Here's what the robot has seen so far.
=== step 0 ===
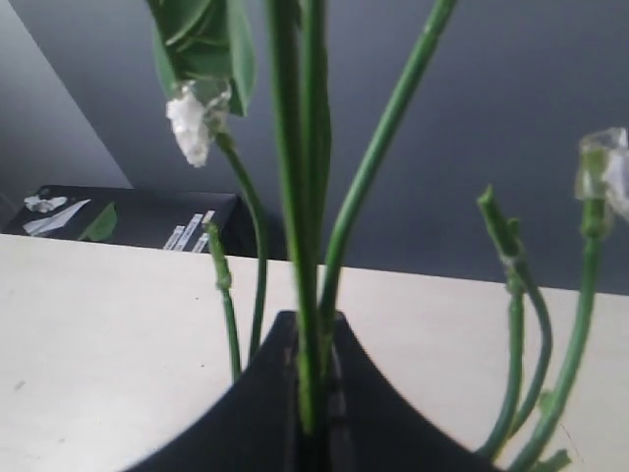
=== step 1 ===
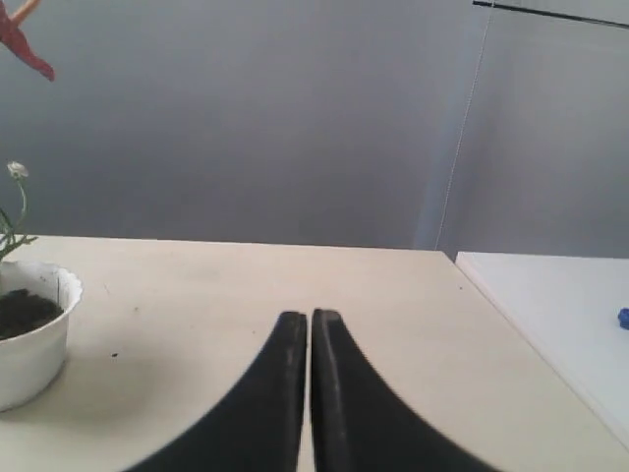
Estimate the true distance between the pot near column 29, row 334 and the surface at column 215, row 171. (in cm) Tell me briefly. Roughly 68.3 centimeters.
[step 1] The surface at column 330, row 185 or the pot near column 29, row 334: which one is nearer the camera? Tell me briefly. The closer one is the pot near column 29, row 334.
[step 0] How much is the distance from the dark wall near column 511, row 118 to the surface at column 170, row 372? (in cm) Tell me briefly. Approximately 56.5 centimeters.
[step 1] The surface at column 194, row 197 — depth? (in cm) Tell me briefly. Approximately 102.7 centimeters.
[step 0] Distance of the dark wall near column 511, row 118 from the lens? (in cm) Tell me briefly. The dark wall near column 511, row 118 sits about 70.4 centimeters away.
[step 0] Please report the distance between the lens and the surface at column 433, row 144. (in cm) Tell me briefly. Roughly 78.3 centimeters from the viewpoint.
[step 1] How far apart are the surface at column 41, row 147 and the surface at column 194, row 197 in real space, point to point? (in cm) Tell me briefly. 30.1 centimeters or so.
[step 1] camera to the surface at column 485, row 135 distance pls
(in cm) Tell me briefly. 101.4 centimeters.
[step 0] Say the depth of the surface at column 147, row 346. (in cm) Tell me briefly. Maybe 52.7 centimeters.
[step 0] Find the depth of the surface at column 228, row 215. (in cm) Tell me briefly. I'd say 108.1 centimeters.
